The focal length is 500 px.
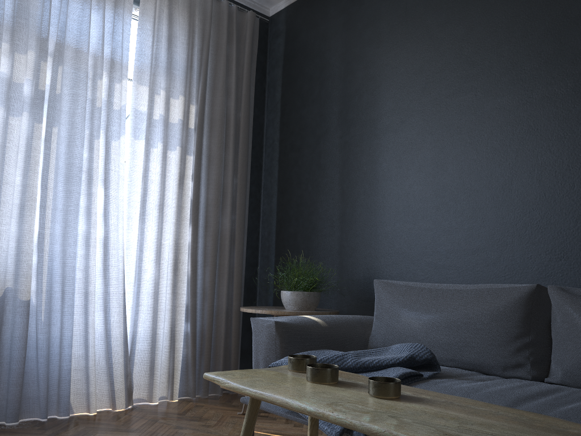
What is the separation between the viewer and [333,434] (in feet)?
5.78

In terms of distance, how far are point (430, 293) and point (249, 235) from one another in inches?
72.1

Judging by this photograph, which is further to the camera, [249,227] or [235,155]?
[249,227]

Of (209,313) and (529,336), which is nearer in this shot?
(529,336)

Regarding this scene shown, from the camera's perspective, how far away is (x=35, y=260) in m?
2.72

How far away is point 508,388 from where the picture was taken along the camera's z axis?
5.77 ft

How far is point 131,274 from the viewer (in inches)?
121

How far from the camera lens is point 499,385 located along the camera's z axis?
1822 mm

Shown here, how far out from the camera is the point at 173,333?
3200mm

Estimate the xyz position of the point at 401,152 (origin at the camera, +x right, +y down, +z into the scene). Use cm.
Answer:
(66, -43, 298)

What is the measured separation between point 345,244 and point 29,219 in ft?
6.03

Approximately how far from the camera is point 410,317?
2.34 metres

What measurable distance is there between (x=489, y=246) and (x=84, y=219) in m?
2.21

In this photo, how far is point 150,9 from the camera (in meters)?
3.27

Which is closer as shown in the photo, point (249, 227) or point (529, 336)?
point (529, 336)

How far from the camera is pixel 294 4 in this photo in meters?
3.92

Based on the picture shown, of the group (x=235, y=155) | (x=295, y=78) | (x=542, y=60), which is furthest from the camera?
(x=295, y=78)

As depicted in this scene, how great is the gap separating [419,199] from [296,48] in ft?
5.61

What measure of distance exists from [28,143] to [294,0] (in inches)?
90.1

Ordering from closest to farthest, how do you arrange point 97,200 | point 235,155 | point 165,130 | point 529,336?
1. point 529,336
2. point 97,200
3. point 165,130
4. point 235,155

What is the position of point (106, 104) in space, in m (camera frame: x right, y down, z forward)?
(-1.11, -0.73, 3.03)

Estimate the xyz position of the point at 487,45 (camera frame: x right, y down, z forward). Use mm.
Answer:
(1027, -942, 2628)

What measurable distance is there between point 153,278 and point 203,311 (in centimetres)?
43
